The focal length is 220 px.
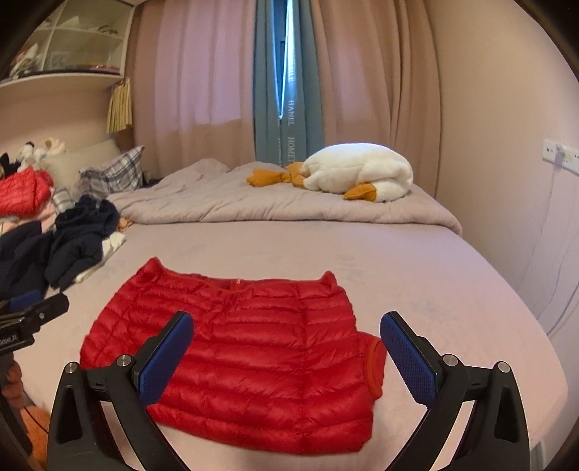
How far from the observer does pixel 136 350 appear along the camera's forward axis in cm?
23.2

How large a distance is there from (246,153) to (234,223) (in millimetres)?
800

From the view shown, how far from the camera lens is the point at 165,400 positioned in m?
0.18

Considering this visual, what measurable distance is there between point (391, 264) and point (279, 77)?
1309 millimetres

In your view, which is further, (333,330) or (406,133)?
(406,133)

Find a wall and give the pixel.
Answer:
(525, 217)

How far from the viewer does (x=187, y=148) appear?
1.37m

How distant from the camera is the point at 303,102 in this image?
1.16 meters

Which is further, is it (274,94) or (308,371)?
(274,94)

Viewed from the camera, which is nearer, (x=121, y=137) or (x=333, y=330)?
(x=333, y=330)

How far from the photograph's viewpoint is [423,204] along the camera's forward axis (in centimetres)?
75.8

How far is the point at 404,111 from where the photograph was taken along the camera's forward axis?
3.600 ft

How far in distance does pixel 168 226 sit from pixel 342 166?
0.72 meters

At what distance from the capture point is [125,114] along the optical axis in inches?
40.69

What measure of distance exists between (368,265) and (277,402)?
420mm

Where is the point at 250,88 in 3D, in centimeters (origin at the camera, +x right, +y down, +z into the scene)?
(-24.7, -101.7, 114.1)

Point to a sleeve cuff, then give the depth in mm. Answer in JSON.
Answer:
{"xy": [375, 366], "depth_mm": 213}

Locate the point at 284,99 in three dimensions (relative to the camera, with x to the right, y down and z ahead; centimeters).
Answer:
(-2.8, -95.5, 119.4)

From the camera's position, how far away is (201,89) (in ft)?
3.85
